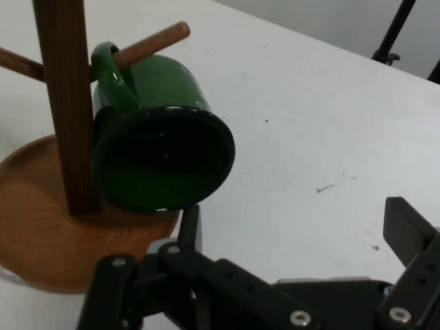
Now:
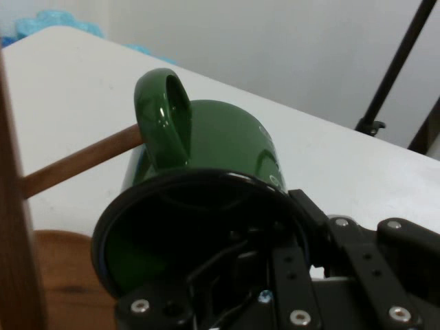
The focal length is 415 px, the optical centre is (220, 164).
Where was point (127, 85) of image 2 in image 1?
[153, 13]
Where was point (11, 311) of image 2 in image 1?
[73, 183]
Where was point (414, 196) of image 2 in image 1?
[418, 118]
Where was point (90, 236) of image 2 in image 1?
hidden
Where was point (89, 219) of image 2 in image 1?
hidden
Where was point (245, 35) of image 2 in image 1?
out of view
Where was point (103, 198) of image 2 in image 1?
hidden
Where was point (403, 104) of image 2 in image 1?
[421, 39]
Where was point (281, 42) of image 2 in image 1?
out of view
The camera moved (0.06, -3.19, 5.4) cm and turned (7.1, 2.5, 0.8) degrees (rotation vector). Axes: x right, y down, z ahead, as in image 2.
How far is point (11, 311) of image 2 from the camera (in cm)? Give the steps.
Same point in image 1: (73, 183)
Lens distortion: small
Corrected for the turn = (73, 183) rotated by (-7.1, -2.5, -0.8) degrees = (51, 238)
Parallax in y = 238 - 311 = -73 px
Pixels from centre = 238 - 164 = 74 px
Depth = (focal length · move down - pixels from centre · move ahead) / parallax = (415 · (-3.19) - 74 · 5.4) / (-73) = (-1323.85 - 399.6) / (-73) = -1723.45 / (-73) = 23.6 cm
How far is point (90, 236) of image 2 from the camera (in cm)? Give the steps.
Same point in image 1: hidden, so can't triangulate
Depth ≈ 34.8 cm
